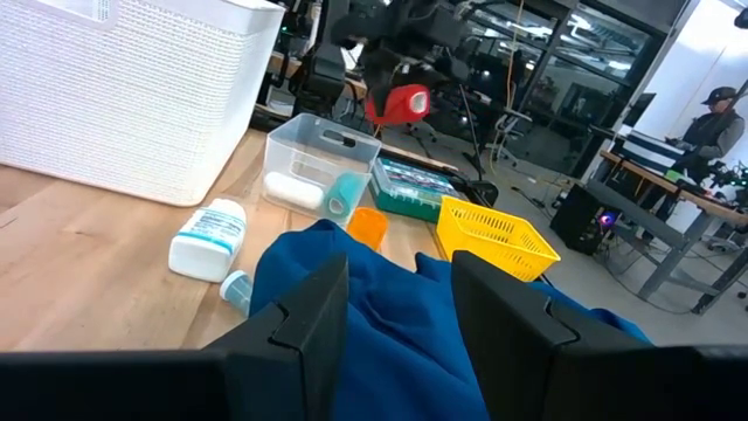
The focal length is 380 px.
Operator: To end up at the white bottle, should the teal roll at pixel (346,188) be nudged left or right?
Robot: left
Operator: The white bottle is staying where it is; to get the teal roll there, must it go farther from the camera or closer to it?
Robot: closer
